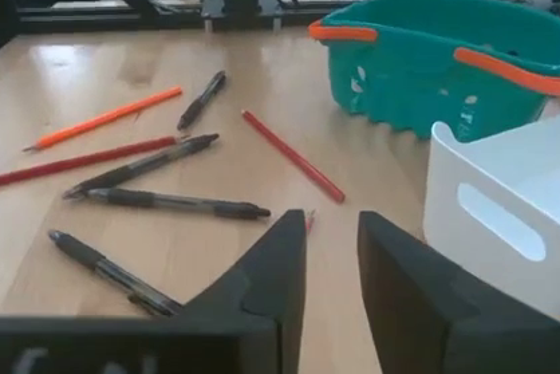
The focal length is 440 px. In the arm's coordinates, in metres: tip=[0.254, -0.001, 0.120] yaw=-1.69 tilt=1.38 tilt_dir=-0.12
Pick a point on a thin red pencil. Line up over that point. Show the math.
Thin red pencil: at (295, 157)
Going straight down, the gripper lands: below the picture
Offset right in the picture ≈ -0.003 m
Offset up in the picture ≈ 0.245 m
Picture right, in the arm's axes = (cos(yaw), sin(yaw)) = (cos(-1.69), sin(-1.69)) = (-0.119, -0.993)
Picture up, in the arm's axes = (-sin(yaw), cos(yaw)) = (0.993, -0.119)
Move = offset right * picture right + offset up * picture up = -0.003 * (-0.119, -0.993) + 0.245 * (0.993, -0.119) = (0.244, -0.026) m
New position = tip + move = (0.254, -0.001) + (0.244, -0.026) = (0.498, -0.027) m
Distance to move = sqrt(0.244^2 + (-0.026)^2) = 0.245 m
Lined up before the move (within 0.02 m)? 0.245 >= 0.02, so no
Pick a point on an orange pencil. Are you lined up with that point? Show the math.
Orange pencil: at (48, 141)
Going straight down, the gripper lands: below the picture
Offset right in the picture ≈ -0.230 m
Offset up in the picture ≈ 0.270 m
Picture right, in the arm's axes = (cos(yaw), sin(yaw)) = (cos(-1.69), sin(-1.69)) = (-0.119, -0.993)
Picture up, in the arm's axes = (-sin(yaw), cos(yaw)) = (0.993, -0.119)
Move = offset right * picture right + offset up * picture up = -0.230 * (-0.119, -0.993) + 0.270 * (0.993, -0.119) = (0.295, 0.196) m
New position = tip + move = (0.254, -0.001) + (0.295, 0.196) = (0.549, 0.195) m
Distance to move = sqrt(0.295^2 + 0.196^2) = 0.354 m
Lined up (within 0.02 m)? 0.354 >= 0.02, so no
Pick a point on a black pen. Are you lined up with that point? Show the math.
Black pen: at (217, 82)
Going straight down, the gripper lands: below the picture
Offset right in the picture ≈ -0.090 m
Offset up in the picture ≈ 0.396 m
Picture right, in the arm's axes = (cos(yaw), sin(yaw)) = (cos(-1.69), sin(-1.69)) = (-0.119, -0.993)
Picture up, in the arm's axes = (-sin(yaw), cos(yaw)) = (0.993, -0.119)
Move = offset right * picture right + offset up * picture up = -0.090 * (-0.119, -0.993) + 0.396 * (0.993, -0.119) = (0.404, 0.042) m
New position = tip + move = (0.254, -0.001) + (0.404, 0.042) = (0.658, 0.041) m
Distance to move = sqrt(0.404^2 + 0.042^2) = 0.406 m
Lined up (within 0.02 m)? 0.406 >= 0.02, so no
